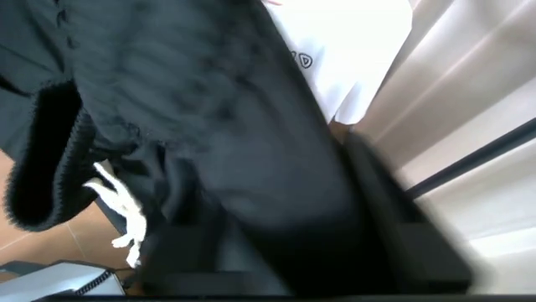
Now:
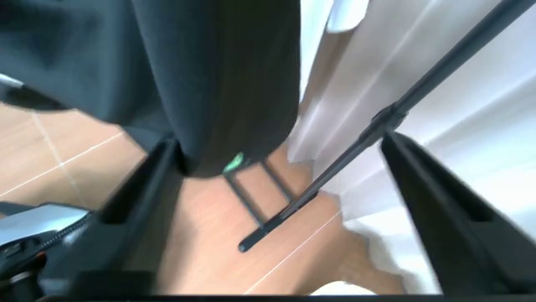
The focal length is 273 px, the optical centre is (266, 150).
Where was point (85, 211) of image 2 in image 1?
[102, 268]
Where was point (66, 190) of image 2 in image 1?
[66, 243]
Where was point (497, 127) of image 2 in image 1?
[464, 201]
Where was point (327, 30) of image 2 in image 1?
[333, 120]
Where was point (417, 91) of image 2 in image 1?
[417, 192]
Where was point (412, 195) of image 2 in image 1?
on the gripper
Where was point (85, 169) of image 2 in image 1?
[85, 222]
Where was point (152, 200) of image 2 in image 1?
on the gripper
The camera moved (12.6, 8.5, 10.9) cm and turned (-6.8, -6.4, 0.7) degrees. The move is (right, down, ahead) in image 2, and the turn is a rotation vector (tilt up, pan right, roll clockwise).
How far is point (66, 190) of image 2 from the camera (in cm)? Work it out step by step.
Match in image 1: (66, 243)
Lens distortion: small
With the camera's turn undone = (66, 243) rotated by (6.8, 6.4, -0.7) degrees = (116, 205)
Parallax in x = 116 - 66 = 50 px
Pixels from centre = 116 - 266 = -150 px
Depth = (focal length · move right - pixels from centre · move ahead) / parallax = (273 · 12.6 - (-150) · 10.9) / 50 = (3439.8 - (-1635)) / 50 = 5074.8 / 50 = 101.5 cm
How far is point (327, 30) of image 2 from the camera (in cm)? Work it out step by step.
Match in image 1: (333, 120)
Lens distortion: small
With the camera's turn undone = (333, 120) rotated by (6.8, 6.4, -0.7) degrees = (368, 84)
Parallax in y = 84 - 30 = 54 px
Pixels from centre = 84 - 150 = -66 px
Depth = (focal length · move down - pixels from centre · move ahead) / parallax = (273 · 8.5 - (-66) · 10.9) / 54 = (2320.5 - (-719.4)) / 54 = 3039.9 / 54 = 56.3 cm
